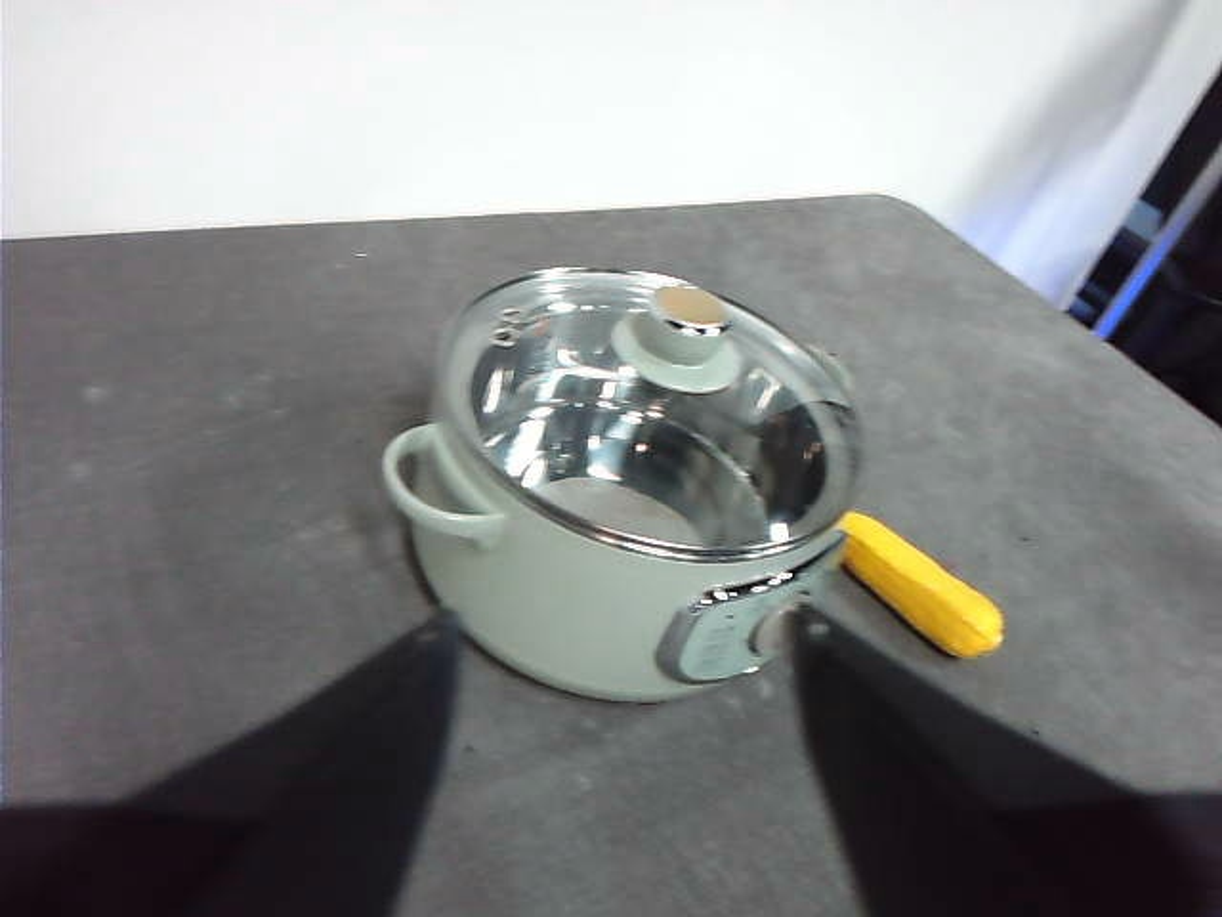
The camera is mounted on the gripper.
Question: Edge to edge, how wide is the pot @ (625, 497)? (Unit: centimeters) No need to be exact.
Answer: 22 cm

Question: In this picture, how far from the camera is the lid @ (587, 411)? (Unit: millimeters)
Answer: 573 mm

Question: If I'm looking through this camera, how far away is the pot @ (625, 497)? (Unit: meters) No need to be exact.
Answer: 0.60 m

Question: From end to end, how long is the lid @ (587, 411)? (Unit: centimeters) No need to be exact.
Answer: 23 cm

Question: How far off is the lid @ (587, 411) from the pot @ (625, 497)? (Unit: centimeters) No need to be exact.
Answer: 7 cm

